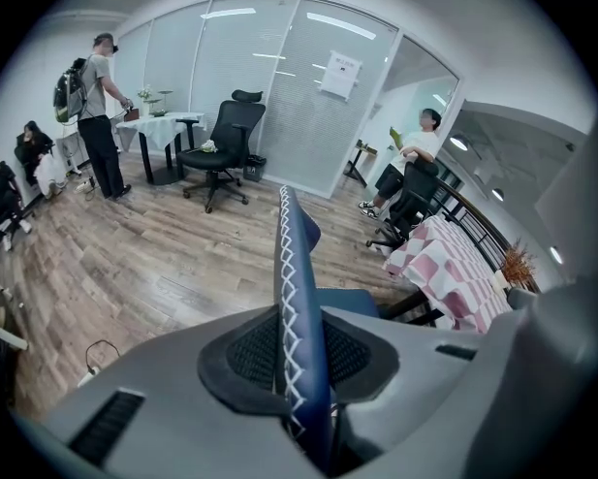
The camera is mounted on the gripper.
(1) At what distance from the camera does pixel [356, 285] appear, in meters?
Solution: 1.15
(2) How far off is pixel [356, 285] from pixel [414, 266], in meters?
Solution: 0.77
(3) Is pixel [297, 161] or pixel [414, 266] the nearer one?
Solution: pixel [414, 266]
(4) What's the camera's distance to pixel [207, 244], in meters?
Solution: 1.01
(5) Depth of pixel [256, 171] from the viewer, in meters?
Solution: 1.75
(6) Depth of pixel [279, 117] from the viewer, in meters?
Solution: 1.41
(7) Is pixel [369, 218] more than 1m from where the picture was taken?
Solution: Yes.
